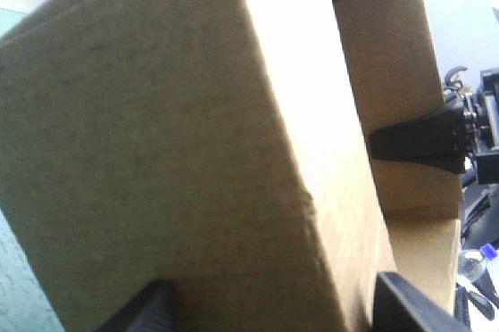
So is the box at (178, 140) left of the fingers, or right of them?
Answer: The answer is left.
